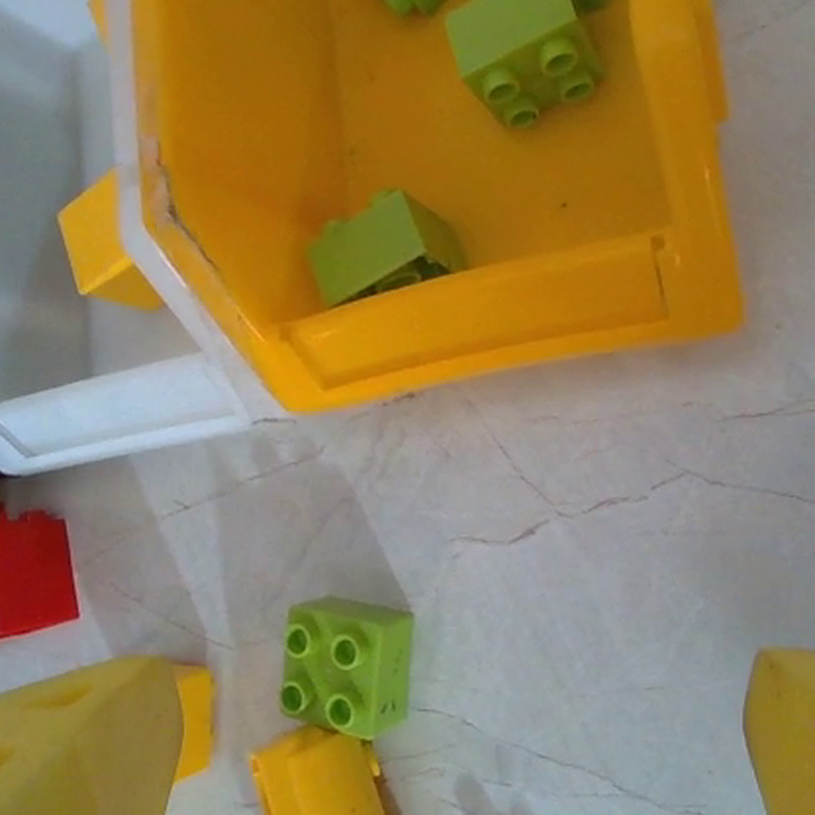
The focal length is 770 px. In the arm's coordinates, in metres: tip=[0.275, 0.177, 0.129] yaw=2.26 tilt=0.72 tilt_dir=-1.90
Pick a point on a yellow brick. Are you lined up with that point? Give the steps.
Yellow brick: at (324, 808)
Where the gripper would land if lowered vertically: (651, 594)
Error right in the picture ≈ -0.084 m
Error up in the picture ≈ -0.056 m
Picture right, in the arm's axes = (cos(yaw), sin(yaw)) = (cos(2.26), sin(2.26)) = (-0.636, 0.772)
Picture up, in the arm's axes = (-sin(yaw), cos(yaw)) = (-0.772, -0.636)
Move = error right × picture right + error up × picture up = -0.084 × (-0.636, 0.772) + (-0.056) × (-0.772, -0.636) = (0.097, -0.029) m
Goal = tip + move = (0.275, 0.177) + (0.097, -0.029) = (0.372, 0.148) m
Distance to move = √(0.097² + (-0.029)²) = 0.101 m
Lined up (within 0.02 m)? 0.101 ≥ 0.02, so no
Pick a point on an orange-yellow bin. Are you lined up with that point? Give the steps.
Orange-yellow bin: at (496, 312)
Where the gripper would land if lowered vertically: (651, 594)
Error right in the picture ≈ -0.024 m
Error up in the picture ≈ 0.067 m
Picture right, in the arm's axes = (cos(yaw), sin(yaw)) = (cos(2.26), sin(2.26)) = (-0.636, 0.772)
Picture up, in the arm's axes = (-sin(yaw), cos(yaw)) = (-0.772, -0.636)
Move = error right × picture right + error up × picture up = -0.024 × (-0.636, 0.772) + 0.067 × (-0.772, -0.636) = (-0.036, -0.061) m
Goal = tip + move = (0.275, 0.177) + (-0.036, -0.061) = (0.239, 0.116) m
Distance to move = √((-0.036)² + (-0.061)²) = 0.071 m
Lined up (within 0.02 m)? 0.071 ≥ 0.02, so no
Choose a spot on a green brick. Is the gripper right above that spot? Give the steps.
Green brick: at (347, 667)
Where the gripper would land if lowered vertically: (651, 594)
Error right in the picture ≈ -0.077 m
Error up in the picture ≈ -0.020 m
Picture right, in the arm's axes = (cos(yaw), sin(yaw)) = (cos(2.26), sin(2.26)) = (-0.636, 0.772)
Picture up, in the arm's axes = (-sin(yaw), cos(yaw)) = (-0.772, -0.636)
Move = error right × picture right + error up × picture up = -0.077 × (-0.636, 0.772) + (-0.020) × (-0.772, -0.636) = (0.064, -0.047) m
Goal = tip + move = (0.275, 0.177) + (0.064, -0.047) = (0.339, 0.130) m
Distance to move = √(0.064² + (-0.047)²) = 0.079 m
Lined up (within 0.02 m)? 0.079 ≥ 0.02, so no
